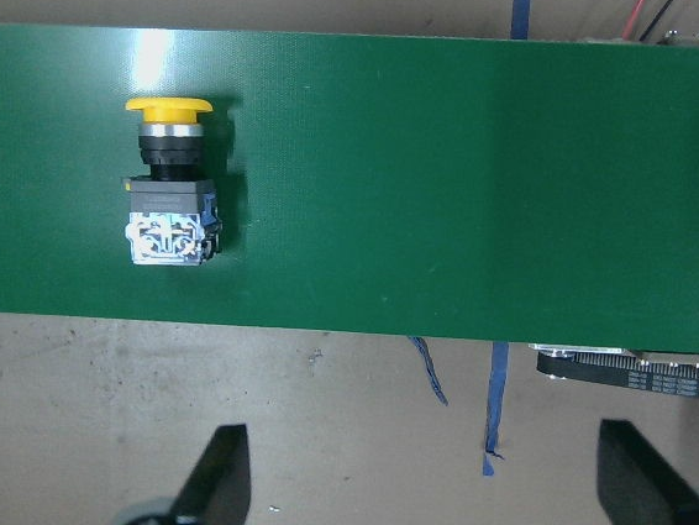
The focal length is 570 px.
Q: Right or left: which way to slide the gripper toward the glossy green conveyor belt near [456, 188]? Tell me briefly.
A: It's right for the glossy green conveyor belt.
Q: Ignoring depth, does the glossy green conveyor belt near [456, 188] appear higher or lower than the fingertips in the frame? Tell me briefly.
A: In the frame, the glossy green conveyor belt near [456, 188] appears higher than the fingertips.
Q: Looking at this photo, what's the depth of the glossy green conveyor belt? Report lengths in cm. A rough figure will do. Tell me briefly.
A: 29 cm, roughly.
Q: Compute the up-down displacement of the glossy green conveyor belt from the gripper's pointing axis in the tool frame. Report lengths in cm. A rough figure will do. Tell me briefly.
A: The glossy green conveyor belt is 6 cm up.
